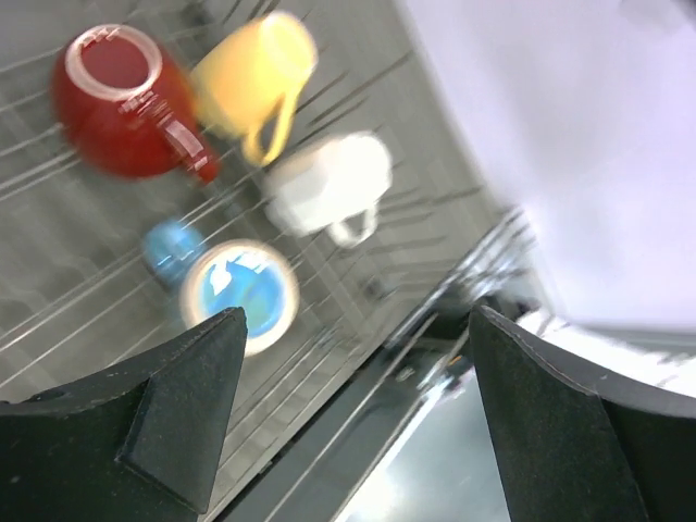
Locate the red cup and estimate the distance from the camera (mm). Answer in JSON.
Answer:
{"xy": [114, 99], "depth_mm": 294}

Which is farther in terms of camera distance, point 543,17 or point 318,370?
point 543,17

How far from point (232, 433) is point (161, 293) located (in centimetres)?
16.8

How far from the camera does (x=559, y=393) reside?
0.082 metres

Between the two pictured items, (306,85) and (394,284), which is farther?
(394,284)

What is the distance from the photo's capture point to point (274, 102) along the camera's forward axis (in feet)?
1.243

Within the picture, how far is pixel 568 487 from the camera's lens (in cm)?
7.8

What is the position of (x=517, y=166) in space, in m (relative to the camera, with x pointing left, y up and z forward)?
(-0.289, 0.167, 0.748)

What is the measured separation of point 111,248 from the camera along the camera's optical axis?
39.7cm

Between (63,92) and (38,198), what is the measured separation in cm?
11.8

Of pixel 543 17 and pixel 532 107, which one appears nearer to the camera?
pixel 543 17

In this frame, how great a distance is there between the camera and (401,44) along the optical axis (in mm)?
649

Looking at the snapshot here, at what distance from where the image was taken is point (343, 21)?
1.909 ft

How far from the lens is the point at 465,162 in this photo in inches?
28.47

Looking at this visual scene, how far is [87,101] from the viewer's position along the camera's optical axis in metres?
0.293

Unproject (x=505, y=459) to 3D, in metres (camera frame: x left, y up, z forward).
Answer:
(-0.041, -0.053, 0.113)

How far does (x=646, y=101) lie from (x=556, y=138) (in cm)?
12.9

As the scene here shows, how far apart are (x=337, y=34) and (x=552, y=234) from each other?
0.510 meters
